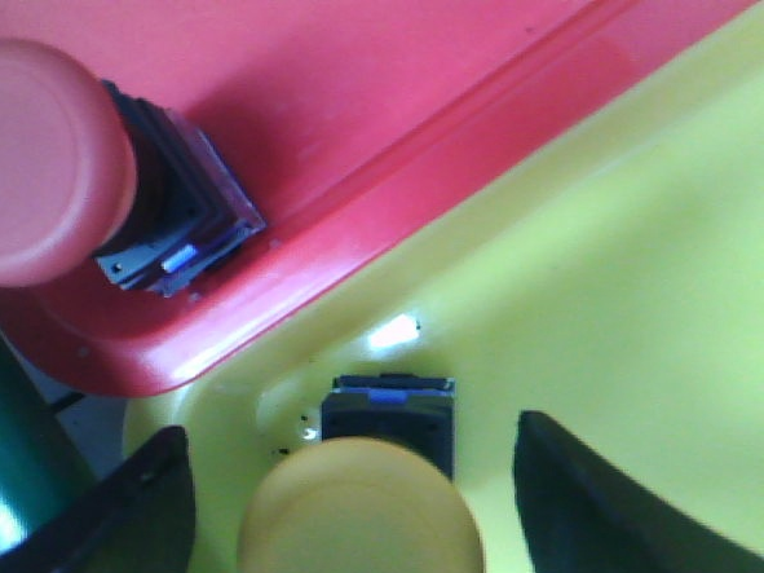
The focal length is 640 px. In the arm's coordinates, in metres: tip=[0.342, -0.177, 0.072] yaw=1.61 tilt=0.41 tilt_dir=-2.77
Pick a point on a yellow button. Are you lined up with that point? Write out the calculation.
Yellow button: pixel (362, 533)
Spot straight below the gripper: (362, 470)
Gap right in the picture ≈ 0.003 m
Gap up in the picture ≈ -0.004 m
Picture right, in the arm's axes = (cos(yaw), sin(yaw)) = (cos(1.61), sin(1.61)) = (-0.039, 0.999)
Picture up, in the arm's axes = (-sin(yaw), cos(yaw)) = (-0.999, -0.039)
Move = gap right * picture right + gap up * picture up = 0.003 * (-0.039, 0.999) + (-0.004) * (-0.999, -0.039) = (0.004, 0.003) m
Goal = tip + move = (0.342, -0.177) + (0.004, 0.003) = (0.346, -0.174) m
Distance to move = sqrt(0.004^2 + 0.003^2) = 0.005 m
Lined up (within 0.02 m)? 0.005 < 0.02, so yes
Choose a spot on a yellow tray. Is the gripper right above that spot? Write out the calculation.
Yellow tray: pixel (609, 286)
Spot straight below the gripper: (362, 470)
Gap right in the picture ≈ 0.056 m
Gap up in the picture ≈ 0.035 m
Picture right, in the arm's axes = (cos(yaw), sin(yaw)) = (cos(1.61), sin(1.61)) = (-0.039, 0.999)
Picture up, in the arm's axes = (-sin(yaw), cos(yaw)) = (-0.999, -0.039)
Move = gap right * picture right + gap up * picture up = 0.056 * (-0.039, 0.999) + 0.035 * (-0.999, -0.039) = (-0.037, 0.055) m
Goal = tip + move = (0.342, -0.177) + (-0.037, 0.055) = (0.305, -0.122) m
Distance to move = sqrt((-0.037)^2 + 0.055^2) = 0.066 m
Lined up (within 0.02 m)? 0.066 >= 0.02, so no
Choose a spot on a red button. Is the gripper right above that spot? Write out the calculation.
Red button: pixel (27, 161)
Spot straight below the gripper: (362, 470)
Gap right in the picture ≈ -0.047 m
Gap up in the picture ≈ 0.053 m
Picture right, in the arm's axes = (cos(yaw), sin(yaw)) = (cos(1.61), sin(1.61)) = (-0.039, 0.999)
Picture up, in the arm's axes = (-sin(yaw), cos(yaw)) = (-0.999, -0.039)
Move = gap right * picture right + gap up * picture up = -0.047 * (-0.039, 0.999) + 0.053 * (-0.999, -0.039) = (-0.051, -0.049) m
Goal = tip + move = (0.342, -0.177) + (-0.051, -0.049) = (0.291, -0.226) m
Distance to move = sqrt((-0.051)^2 + (-0.049)^2) = 0.071 m
Lined up (within 0.02 m)? 0.071 >= 0.02, so no
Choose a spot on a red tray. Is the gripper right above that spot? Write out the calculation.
Red tray: pixel (363, 117)
Spot straight below the gripper: (362, 470)
Gap right in the picture ≈ -0.005 m
Gap up in the picture ≈ 0.080 m
Picture right, in the arm's axes = (cos(yaw), sin(yaw)) = (cos(1.61), sin(1.61)) = (-0.039, 0.999)
Picture up, in the arm's axes = (-sin(yaw), cos(yaw)) = (-0.999, -0.039)
Move = gap right * picture right + gap up * picture up = -0.005 * (-0.039, 0.999) + 0.080 * (-0.999, -0.039) = (-0.080, -0.008) m
Goal = tip + move = (0.342, -0.177) + (-0.080, -0.008) = (0.262, -0.185) m
Distance to move = sqrt((-0.080)^2 + (-0.008)^2) = 0.080 m
Lined up (within 0.02 m)? 0.080 >= 0.02, so no
